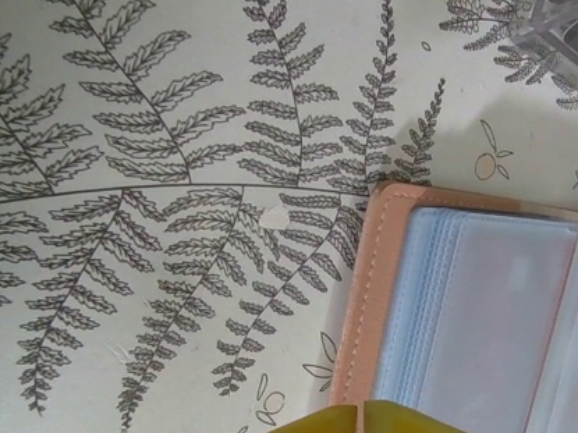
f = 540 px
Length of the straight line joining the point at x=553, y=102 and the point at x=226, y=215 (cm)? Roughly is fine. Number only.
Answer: 11
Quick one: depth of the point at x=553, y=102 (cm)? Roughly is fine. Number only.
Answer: 16
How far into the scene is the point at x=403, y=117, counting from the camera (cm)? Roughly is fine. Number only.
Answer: 13
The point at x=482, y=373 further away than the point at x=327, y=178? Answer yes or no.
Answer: Yes
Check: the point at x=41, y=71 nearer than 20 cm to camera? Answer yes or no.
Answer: Yes
